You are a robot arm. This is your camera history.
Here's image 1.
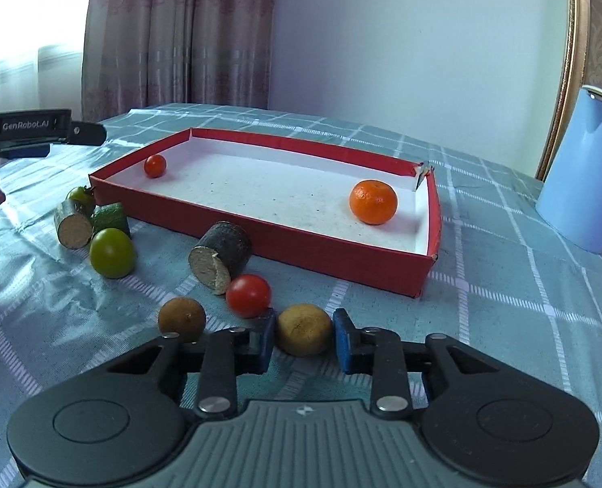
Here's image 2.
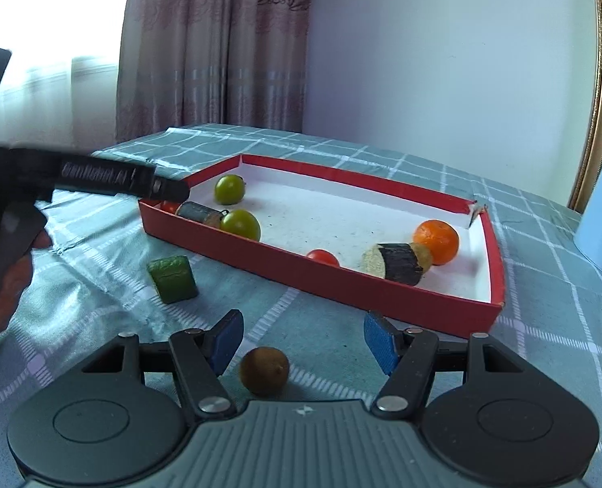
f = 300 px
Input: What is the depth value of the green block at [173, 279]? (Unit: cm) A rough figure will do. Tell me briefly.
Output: The green block at [173, 279] sits about 19 cm away.
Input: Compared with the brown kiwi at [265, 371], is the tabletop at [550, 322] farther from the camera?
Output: yep
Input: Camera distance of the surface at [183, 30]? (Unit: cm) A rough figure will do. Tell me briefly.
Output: Estimated at 79 cm.
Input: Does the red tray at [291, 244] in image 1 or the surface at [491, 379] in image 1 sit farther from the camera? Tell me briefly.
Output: The red tray at [291, 244] in image 1 is further.
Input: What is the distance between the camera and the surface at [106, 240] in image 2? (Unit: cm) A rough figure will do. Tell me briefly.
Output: Depth: 25 cm.
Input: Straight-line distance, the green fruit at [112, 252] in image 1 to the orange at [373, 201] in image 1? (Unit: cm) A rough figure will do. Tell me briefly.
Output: roughly 21 cm
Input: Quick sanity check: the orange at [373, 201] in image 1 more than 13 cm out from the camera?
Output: yep
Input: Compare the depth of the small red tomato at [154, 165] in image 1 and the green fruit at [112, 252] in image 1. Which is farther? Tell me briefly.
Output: The small red tomato sits farther back.
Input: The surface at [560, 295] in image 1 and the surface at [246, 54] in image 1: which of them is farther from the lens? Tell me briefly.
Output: The surface at [246, 54] in image 1 lies farther out.
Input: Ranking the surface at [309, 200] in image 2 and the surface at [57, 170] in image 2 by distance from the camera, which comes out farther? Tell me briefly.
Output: The surface at [309, 200] in image 2 is further away.
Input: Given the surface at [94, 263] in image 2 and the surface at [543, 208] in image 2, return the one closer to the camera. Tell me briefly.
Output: The surface at [94, 263] in image 2.
